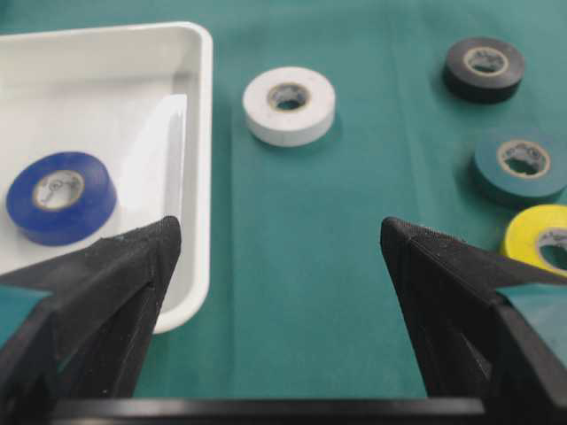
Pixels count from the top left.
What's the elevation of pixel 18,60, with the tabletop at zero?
Its height is 2.5 centimeters.

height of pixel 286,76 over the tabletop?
Its height is 1.8 centimeters.

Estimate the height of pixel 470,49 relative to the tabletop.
It's 1.7 centimeters up.

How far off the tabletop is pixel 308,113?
Its height is 1.8 centimeters.

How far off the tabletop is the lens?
It's 34.4 centimeters up.

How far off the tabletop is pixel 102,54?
It's 2.4 centimeters up.

